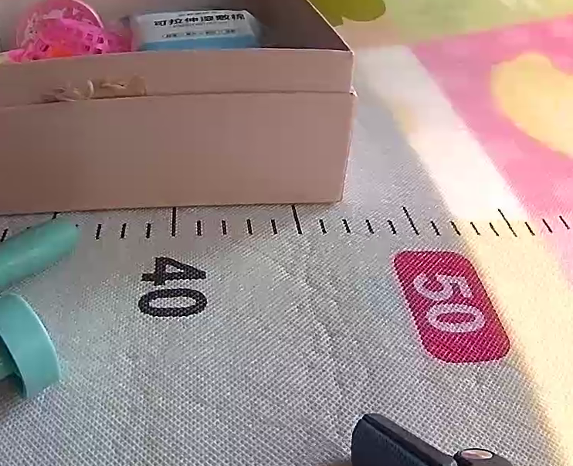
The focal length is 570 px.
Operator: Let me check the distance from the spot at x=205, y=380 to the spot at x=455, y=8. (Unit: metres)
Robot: Around 0.376 metres, point to point.
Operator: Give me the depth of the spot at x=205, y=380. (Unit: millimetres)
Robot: Depth: 168 millimetres.
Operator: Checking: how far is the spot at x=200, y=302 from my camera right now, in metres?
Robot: I'd estimate 0.196 metres.
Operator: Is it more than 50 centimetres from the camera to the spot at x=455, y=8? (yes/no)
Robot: No
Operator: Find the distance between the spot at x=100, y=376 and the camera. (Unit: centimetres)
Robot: The camera is 16.5 centimetres from the spot at x=100, y=376.
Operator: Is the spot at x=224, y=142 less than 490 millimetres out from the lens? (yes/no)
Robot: Yes
